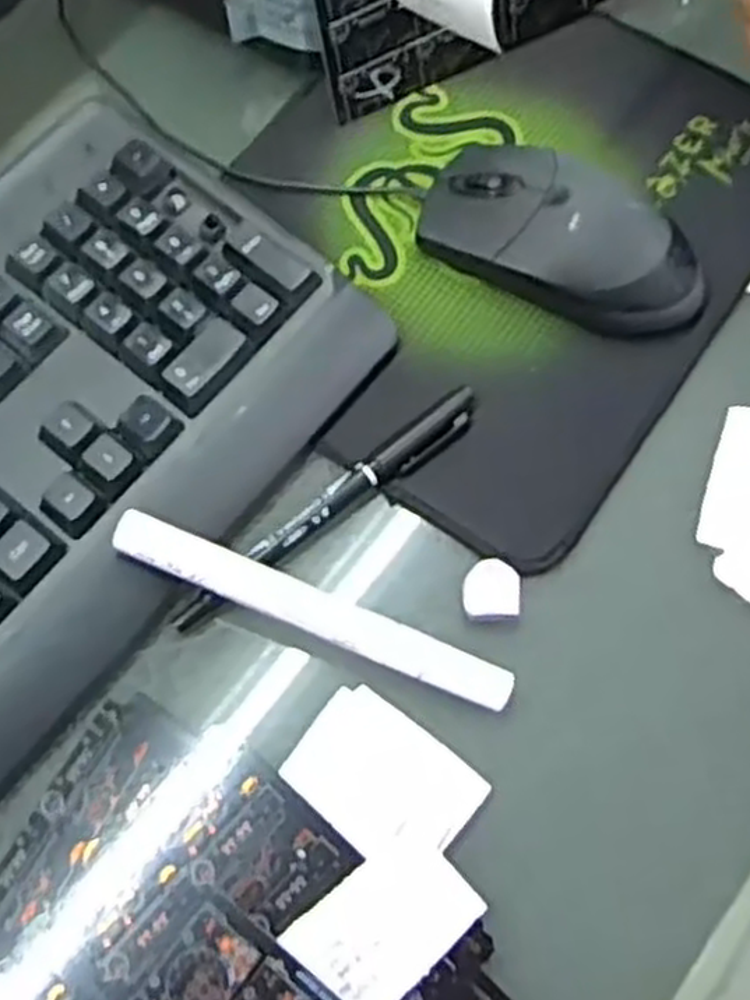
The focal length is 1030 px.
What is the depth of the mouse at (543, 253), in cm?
40.2
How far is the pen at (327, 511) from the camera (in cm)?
37.7
